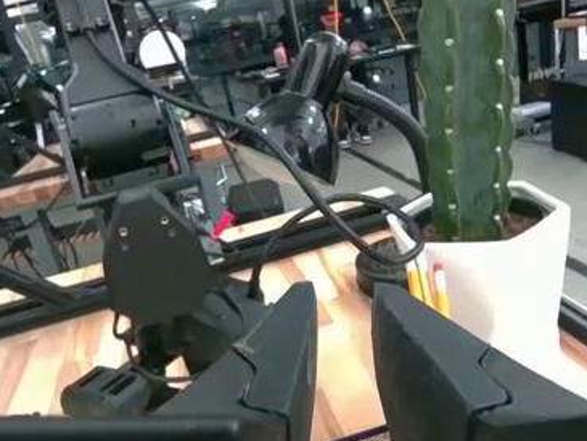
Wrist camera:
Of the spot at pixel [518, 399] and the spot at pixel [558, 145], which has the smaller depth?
spot at pixel [518, 399]

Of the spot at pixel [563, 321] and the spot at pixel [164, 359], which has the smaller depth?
spot at pixel [164, 359]

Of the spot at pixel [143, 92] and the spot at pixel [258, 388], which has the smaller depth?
spot at pixel [258, 388]

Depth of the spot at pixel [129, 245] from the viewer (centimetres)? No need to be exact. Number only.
30

